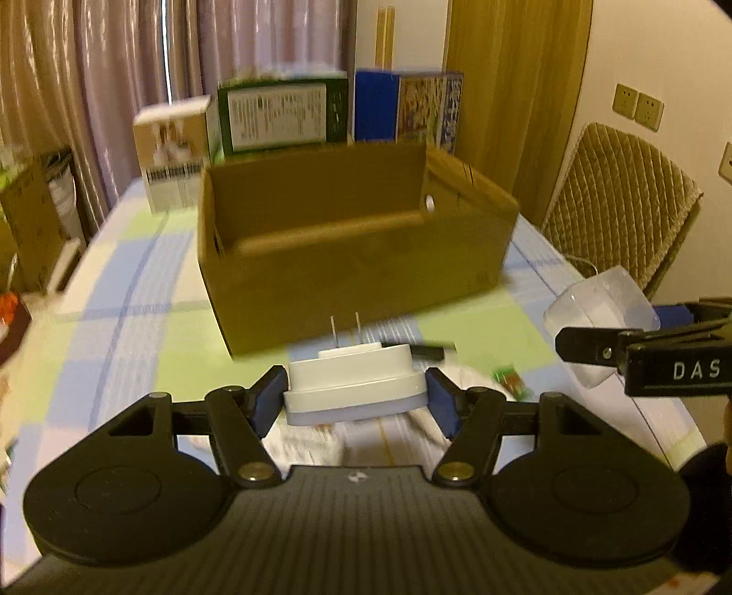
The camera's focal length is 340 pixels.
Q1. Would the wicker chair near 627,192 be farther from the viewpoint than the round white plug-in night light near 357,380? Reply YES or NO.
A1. YES

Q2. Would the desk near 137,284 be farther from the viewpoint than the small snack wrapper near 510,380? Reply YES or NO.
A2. YES

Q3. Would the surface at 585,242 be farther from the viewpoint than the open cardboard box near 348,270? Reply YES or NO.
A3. YES

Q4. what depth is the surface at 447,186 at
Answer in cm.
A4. 46.8

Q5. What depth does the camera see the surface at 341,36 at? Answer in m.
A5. 1.189

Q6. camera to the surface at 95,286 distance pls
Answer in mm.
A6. 399

